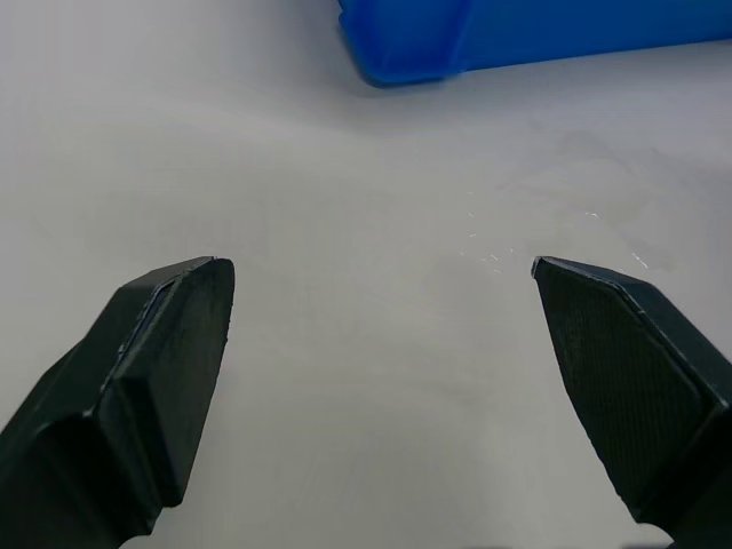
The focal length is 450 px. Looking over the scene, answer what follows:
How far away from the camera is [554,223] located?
0.584 ft

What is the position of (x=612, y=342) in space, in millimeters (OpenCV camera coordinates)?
(41, 12, 72)

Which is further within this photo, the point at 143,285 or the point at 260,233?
the point at 260,233

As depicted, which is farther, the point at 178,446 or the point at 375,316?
the point at 375,316

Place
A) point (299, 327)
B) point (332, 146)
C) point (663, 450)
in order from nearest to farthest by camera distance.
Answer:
point (663, 450) → point (299, 327) → point (332, 146)

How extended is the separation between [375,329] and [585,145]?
13.7 cm

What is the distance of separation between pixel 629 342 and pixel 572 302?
0.016 m

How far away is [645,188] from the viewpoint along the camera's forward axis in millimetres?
195

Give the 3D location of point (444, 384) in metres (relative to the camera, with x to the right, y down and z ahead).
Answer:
(0.024, 0.034, 0.128)

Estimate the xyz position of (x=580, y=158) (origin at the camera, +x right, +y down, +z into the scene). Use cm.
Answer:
(9.7, -4.8, 19.8)

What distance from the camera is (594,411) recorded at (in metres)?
0.078

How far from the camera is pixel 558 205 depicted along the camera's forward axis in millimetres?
183

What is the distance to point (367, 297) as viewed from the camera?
0.477 feet

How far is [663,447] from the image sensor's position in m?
0.061

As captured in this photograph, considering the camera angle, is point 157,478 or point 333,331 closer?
point 157,478

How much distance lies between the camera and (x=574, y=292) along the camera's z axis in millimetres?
82

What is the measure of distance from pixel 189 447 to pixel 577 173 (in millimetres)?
186

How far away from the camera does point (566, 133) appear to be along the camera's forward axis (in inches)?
8.01

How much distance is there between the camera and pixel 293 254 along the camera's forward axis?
0.495ft

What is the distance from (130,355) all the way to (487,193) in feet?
0.496

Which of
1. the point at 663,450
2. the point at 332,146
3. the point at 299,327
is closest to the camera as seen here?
the point at 663,450

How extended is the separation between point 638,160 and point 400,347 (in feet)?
0.494

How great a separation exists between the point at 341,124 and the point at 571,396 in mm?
140
